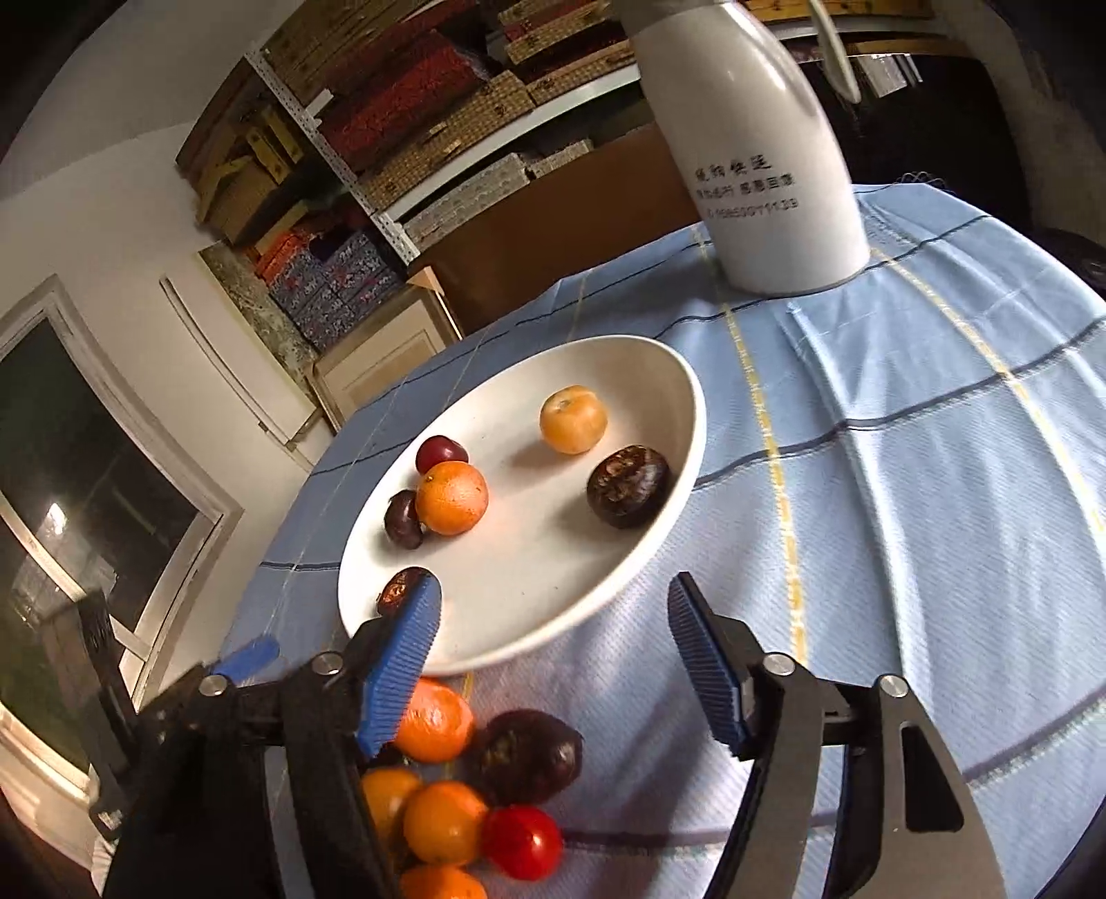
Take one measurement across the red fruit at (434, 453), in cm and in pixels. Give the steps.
Actual size ≈ 3.5 cm
Edge pixels: (415, 458), (461, 446)
Apparent size = sqrt((461 - 415)^2 + (458 - 446)^2) = 48 px
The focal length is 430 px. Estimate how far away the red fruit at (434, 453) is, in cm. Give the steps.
Depth = focal length * actual size / apparent size = 430 * 3.5 / 48 = 31.4 cm
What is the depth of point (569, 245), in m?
1.009
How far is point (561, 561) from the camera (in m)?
0.207
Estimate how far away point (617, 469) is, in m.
0.197
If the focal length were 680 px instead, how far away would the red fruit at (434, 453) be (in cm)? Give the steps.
Depth = focal length * actual size / apparent size = 680 * 3.5 / 48 = 49.6 cm
